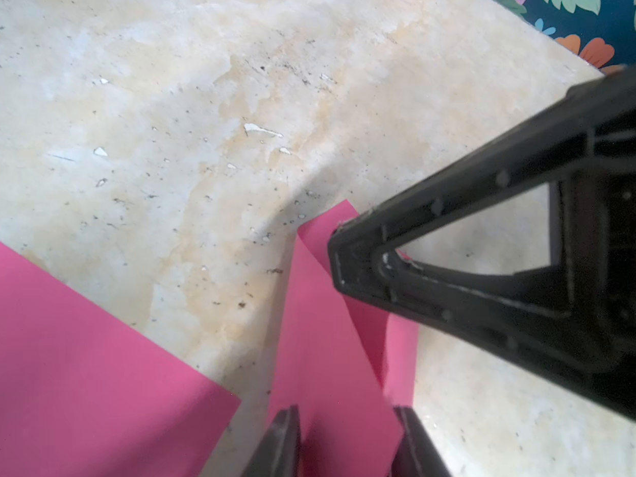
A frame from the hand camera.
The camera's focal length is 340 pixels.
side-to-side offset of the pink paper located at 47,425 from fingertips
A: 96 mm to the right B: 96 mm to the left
B: 96 mm to the left
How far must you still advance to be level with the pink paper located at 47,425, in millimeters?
8 mm.
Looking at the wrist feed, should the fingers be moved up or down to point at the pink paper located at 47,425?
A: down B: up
A: down
